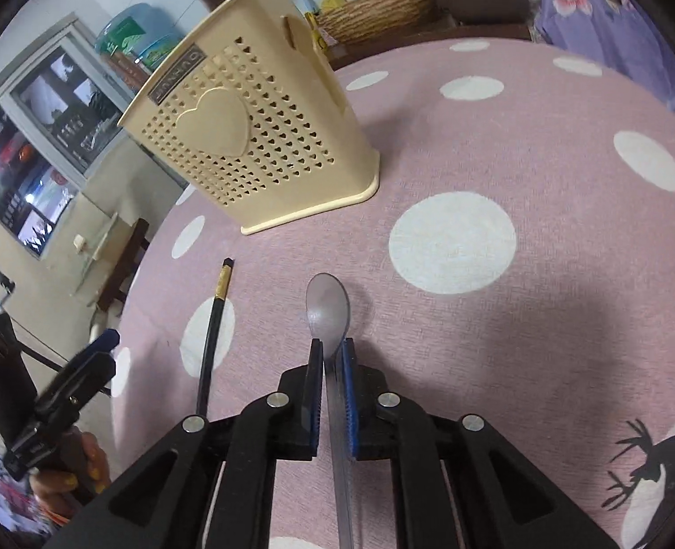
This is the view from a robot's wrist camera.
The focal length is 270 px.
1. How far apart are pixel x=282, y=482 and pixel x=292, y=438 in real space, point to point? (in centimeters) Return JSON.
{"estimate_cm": 7.1}
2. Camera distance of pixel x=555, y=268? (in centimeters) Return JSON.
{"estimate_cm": 9.9}
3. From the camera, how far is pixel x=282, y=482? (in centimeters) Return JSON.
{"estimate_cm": 10.5}
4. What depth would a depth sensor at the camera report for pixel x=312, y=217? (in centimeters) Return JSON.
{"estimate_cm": 20.5}
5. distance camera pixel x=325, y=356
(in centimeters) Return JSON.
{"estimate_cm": 12.6}
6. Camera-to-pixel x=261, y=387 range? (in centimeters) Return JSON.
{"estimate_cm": 14.3}
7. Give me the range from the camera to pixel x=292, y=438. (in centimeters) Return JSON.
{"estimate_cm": 6.7}
